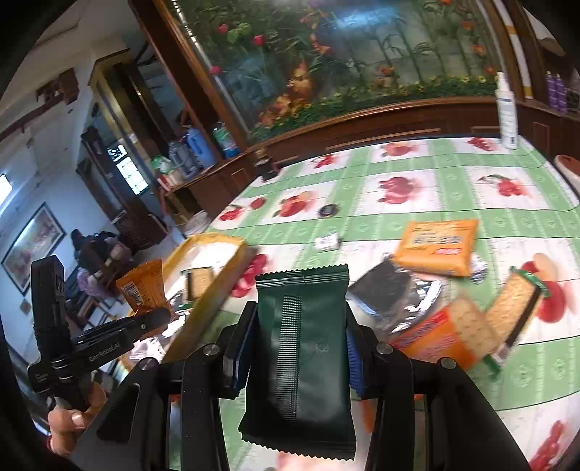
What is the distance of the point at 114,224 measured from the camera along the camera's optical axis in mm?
3491

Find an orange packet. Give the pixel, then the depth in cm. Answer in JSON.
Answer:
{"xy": [145, 290], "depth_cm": 19.6}

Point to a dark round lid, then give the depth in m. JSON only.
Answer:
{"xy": [327, 210], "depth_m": 0.377}

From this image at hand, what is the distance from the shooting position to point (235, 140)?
1378mm

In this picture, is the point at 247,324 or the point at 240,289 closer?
the point at 247,324

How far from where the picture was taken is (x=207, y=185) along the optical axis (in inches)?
61.65

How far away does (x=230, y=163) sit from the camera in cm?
144.5

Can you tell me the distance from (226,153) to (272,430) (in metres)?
1.701

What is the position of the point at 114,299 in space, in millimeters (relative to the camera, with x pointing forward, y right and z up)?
(2519, -2772, -766)

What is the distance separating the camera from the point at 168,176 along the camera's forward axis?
69.22 inches

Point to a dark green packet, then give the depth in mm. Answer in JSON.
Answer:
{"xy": [302, 348], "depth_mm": 94}

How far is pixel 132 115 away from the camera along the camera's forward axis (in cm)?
143.7

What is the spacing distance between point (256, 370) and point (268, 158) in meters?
0.628

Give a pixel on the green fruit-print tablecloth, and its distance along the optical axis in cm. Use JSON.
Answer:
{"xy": [416, 214], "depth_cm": 28.1}

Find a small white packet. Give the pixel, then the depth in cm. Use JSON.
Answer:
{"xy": [327, 242], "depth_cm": 30.1}

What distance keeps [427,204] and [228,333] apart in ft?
1.036

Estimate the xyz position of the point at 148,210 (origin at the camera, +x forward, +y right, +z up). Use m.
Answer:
(3.213, -2.559, 0.683)

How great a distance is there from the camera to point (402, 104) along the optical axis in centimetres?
86.2

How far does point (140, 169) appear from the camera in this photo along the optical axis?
73.73 inches

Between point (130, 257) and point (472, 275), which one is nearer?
point (472, 275)

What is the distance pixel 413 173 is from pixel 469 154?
149mm

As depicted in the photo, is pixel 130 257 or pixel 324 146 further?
pixel 130 257

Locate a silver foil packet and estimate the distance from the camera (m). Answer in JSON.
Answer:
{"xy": [394, 294], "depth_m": 0.183}
